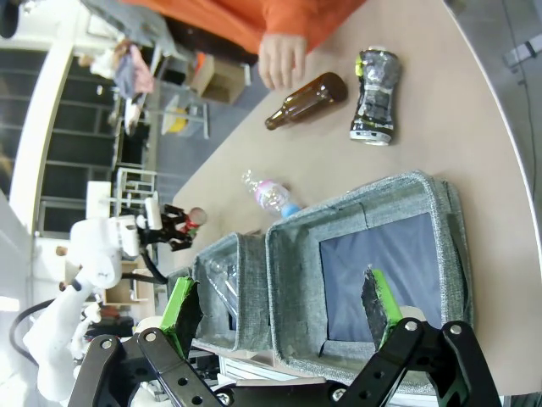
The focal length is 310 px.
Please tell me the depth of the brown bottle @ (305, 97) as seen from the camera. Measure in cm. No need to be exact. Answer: 49 centimeters
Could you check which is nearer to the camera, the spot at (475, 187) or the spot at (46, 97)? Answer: the spot at (475, 187)
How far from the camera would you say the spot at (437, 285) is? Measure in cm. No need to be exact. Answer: 32 centimeters
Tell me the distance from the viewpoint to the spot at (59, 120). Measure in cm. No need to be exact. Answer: 468 centimeters
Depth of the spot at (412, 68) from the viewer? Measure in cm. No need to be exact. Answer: 36 centimeters
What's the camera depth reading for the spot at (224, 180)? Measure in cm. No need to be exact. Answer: 84 centimeters
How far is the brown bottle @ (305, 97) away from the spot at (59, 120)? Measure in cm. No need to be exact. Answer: 602 centimeters
